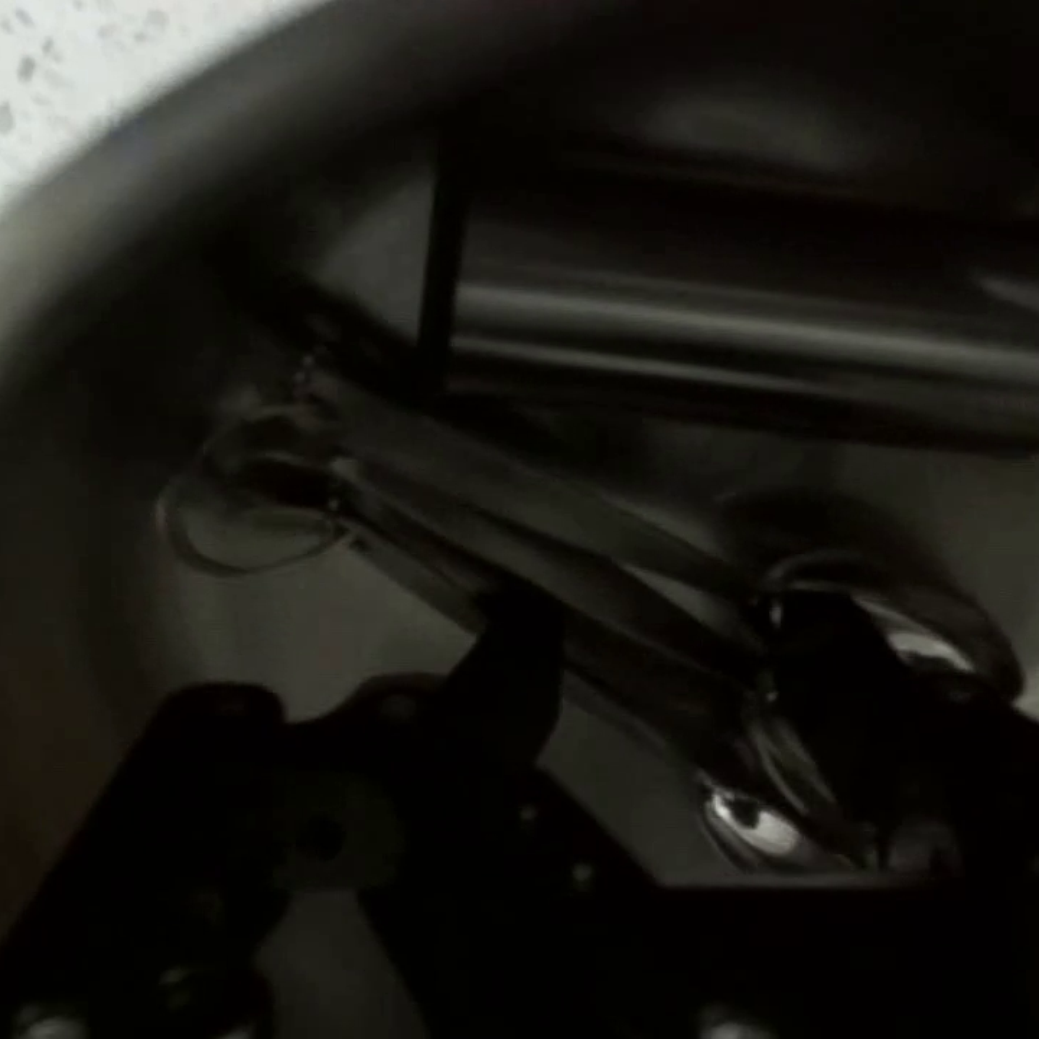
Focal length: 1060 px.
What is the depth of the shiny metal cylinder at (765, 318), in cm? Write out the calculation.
Actual size ≈ 2.9 cm
Edge pixels: (754, 426), (779, 200)
Apparent size = √((779 - 754)² + (426 - 200)²) = 227 px
Depth = focal length · actual size / apparent size = 1060 · 2.9 / 227 = 13.5 cm
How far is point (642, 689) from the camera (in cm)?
17.3
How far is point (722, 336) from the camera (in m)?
0.132
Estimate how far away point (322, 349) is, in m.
0.155
